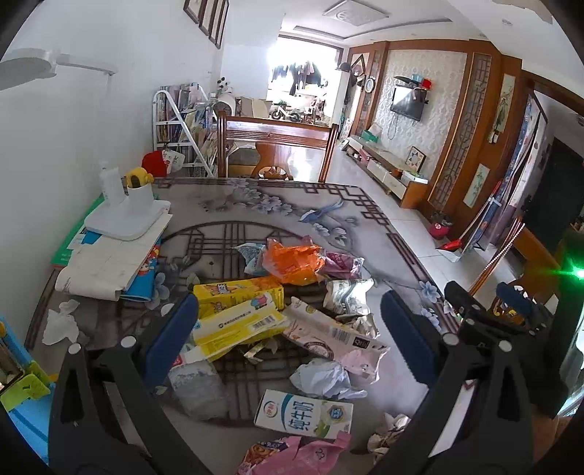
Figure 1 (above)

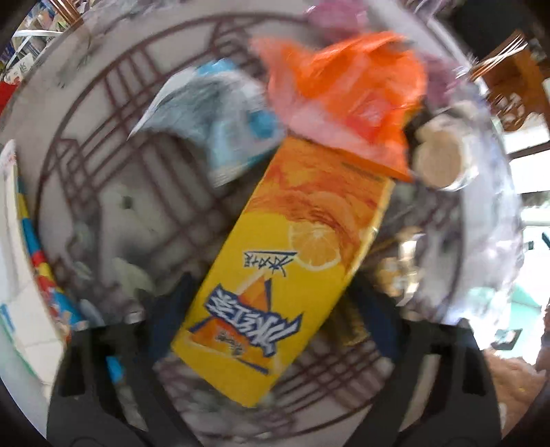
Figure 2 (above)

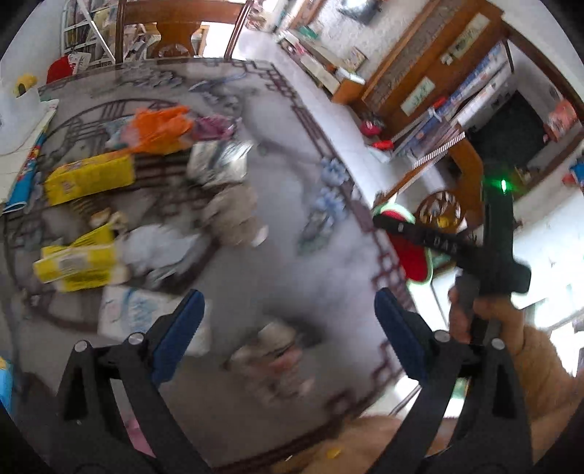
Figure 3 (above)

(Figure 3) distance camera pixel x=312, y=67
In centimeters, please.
241.3
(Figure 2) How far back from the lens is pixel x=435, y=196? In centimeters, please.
14.5
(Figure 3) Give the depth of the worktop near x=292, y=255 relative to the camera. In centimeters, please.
30.4
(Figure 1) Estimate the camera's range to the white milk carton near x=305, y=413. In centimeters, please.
19.2
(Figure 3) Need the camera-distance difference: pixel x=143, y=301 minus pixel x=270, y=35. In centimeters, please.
-294.9
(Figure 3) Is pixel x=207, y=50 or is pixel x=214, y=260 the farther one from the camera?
pixel x=207, y=50
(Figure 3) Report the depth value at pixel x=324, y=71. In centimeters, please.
226.7
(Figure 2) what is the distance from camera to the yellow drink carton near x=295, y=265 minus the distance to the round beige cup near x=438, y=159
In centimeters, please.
-3.1
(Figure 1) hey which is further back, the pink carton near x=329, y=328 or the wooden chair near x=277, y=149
wooden chair
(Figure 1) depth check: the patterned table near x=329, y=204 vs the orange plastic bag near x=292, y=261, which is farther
patterned table
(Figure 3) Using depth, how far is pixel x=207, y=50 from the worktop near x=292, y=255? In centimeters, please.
305.4
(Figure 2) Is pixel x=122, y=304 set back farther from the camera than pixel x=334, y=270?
Yep.
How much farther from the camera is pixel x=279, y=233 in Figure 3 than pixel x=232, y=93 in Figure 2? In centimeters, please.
22.0
